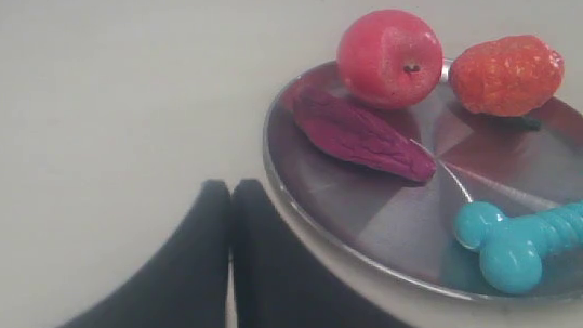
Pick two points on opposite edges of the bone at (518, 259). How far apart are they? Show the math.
Actual size ≈ 4.4 cm
Opposite edges: (518, 216), (518, 293)
Apparent size = 293 − 216 = 77 px
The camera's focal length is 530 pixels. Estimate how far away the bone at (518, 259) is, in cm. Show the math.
Distance from the camera = focal length × actual size ÷ apparent size = 530 × 4.4 ÷ 77 = 30.3 cm
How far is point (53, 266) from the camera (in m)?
0.31
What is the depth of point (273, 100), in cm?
43.0
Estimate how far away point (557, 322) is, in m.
0.28
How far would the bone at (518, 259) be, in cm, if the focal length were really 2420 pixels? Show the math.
Distance from the camera = focal length × actual size ÷ apparent size = 2420 × 4.4 ÷ 77 = 138.3 cm
